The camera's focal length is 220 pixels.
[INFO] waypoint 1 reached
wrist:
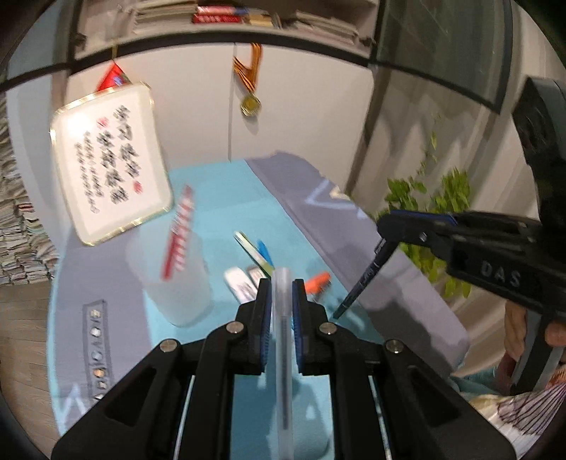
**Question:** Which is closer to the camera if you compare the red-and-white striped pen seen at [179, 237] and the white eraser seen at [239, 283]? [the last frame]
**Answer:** the red-and-white striped pen

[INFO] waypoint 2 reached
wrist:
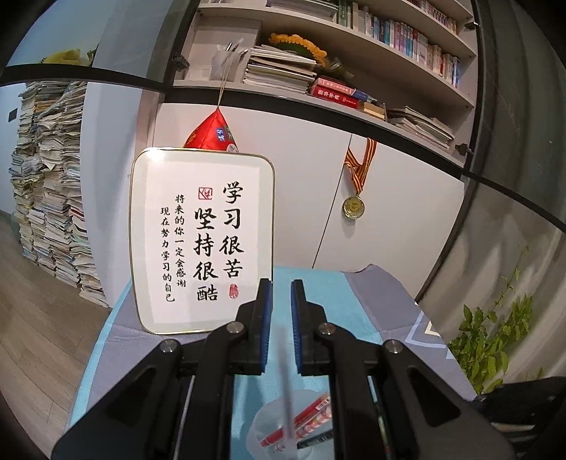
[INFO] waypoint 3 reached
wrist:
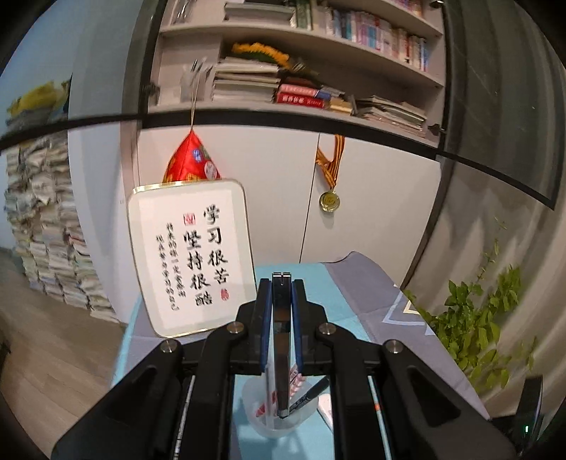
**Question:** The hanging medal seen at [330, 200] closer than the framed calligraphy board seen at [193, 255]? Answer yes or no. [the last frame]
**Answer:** no

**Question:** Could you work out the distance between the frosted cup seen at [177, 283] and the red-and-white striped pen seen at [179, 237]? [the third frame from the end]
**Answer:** 48 millimeters

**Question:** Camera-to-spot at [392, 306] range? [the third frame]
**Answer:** 417 millimeters

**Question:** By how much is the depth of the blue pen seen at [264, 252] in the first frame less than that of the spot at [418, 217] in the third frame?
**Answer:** 454 millimeters

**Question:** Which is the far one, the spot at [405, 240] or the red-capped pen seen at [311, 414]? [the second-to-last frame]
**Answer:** the spot at [405, 240]

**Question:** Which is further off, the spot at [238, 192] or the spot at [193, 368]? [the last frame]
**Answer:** the spot at [238, 192]

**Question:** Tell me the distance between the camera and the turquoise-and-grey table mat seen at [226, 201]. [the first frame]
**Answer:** 385 millimeters

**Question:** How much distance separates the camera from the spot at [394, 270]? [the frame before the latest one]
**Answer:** 732 millimeters

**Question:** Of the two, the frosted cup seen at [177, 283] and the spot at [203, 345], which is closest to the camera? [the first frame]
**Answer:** the spot at [203, 345]

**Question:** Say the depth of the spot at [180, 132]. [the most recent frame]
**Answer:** 488 millimeters

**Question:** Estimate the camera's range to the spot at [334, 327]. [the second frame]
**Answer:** 78 millimeters

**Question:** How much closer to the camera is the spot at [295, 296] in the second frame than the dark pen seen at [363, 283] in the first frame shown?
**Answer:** 81 millimeters

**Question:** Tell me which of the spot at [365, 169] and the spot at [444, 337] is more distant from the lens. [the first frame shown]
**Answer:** the spot at [365, 169]

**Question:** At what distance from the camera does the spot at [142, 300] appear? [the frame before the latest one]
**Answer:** 224 millimeters

